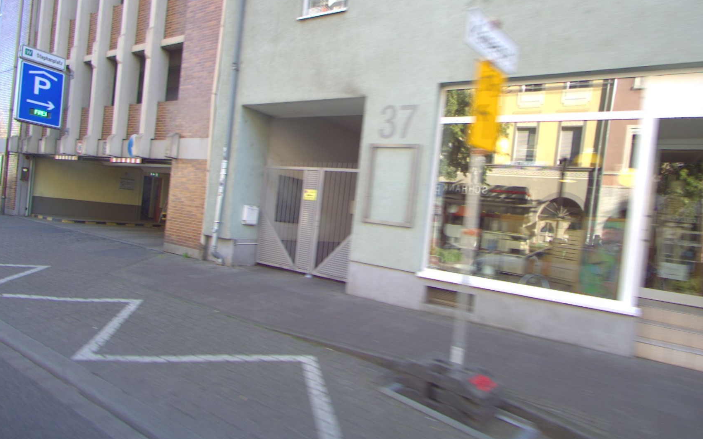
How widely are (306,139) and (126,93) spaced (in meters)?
5.17

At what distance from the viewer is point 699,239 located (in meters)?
6.70

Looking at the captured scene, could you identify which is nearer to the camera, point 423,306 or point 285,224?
point 423,306

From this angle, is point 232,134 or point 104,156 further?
point 104,156

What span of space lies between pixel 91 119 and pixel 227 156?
19.8 ft

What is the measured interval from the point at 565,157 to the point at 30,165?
17.9 metres

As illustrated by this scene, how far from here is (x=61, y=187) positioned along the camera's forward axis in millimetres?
16179

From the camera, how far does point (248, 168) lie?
28.4ft

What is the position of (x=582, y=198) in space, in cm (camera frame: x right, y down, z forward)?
(681, -60, 1178)

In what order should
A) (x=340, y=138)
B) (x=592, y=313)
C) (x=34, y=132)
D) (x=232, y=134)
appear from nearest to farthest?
(x=592, y=313) → (x=232, y=134) → (x=340, y=138) → (x=34, y=132)

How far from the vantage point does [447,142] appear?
6473 millimetres

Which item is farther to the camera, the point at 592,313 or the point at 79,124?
the point at 79,124

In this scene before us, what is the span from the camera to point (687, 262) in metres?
6.88

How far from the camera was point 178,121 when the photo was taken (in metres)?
9.76

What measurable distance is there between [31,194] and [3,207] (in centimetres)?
89

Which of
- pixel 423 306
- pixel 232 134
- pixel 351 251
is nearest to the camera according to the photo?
pixel 423 306

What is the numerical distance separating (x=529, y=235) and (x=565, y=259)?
687mm

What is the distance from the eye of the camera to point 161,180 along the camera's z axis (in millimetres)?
19732

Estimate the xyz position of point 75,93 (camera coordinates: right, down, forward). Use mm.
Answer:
(-8228, -3613, 12629)

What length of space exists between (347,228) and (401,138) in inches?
234

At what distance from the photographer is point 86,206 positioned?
668 inches

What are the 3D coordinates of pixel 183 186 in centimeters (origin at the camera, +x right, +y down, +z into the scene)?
(-386, -72, 957)

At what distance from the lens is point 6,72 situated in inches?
619
